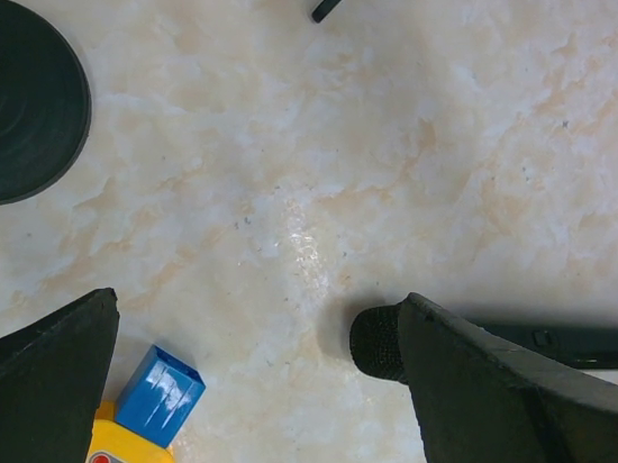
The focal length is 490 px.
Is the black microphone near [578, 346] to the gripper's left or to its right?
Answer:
Right
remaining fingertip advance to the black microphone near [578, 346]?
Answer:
0.070 m
